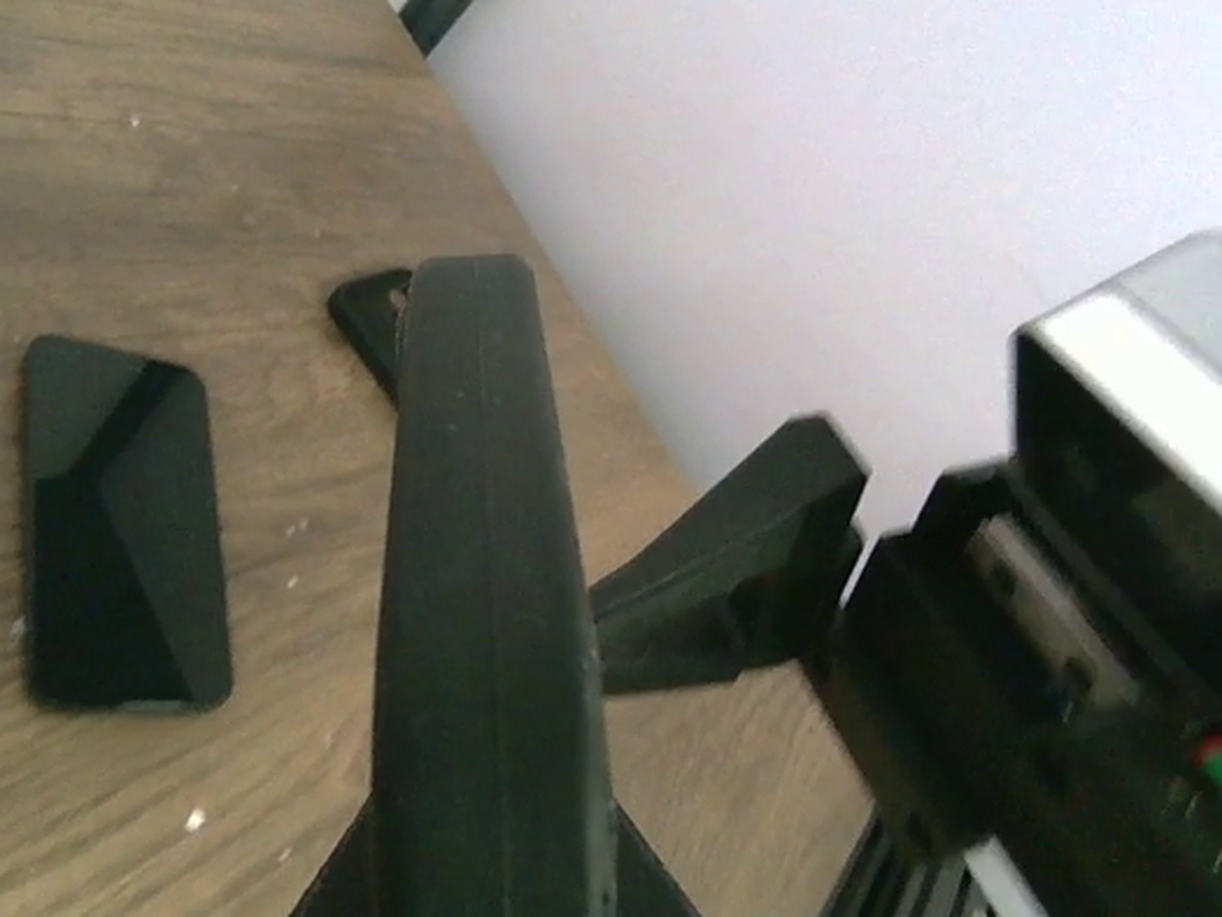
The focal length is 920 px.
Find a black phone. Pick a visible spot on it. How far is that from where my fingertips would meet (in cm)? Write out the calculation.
Where the fingertips would meet: at (492, 833), depth: about 9.5 cm
Black phone: at (129, 592), depth: about 32.2 cm
Forward = object depth - fingertip depth = 32.2 - 9.5 = 22.7 cm
Right of the fingertips: about -12.7 cm
Down from the fingertips: about -0.3 cm
Straight-line distance = sqrt(forward^2 + right^2 + down^2) = sqrt(22.7^2 + (-12.7)^2 + (-0.3)^2) = 26.0 cm
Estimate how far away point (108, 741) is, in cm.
29.9
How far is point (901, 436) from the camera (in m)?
0.615
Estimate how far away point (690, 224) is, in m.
0.671
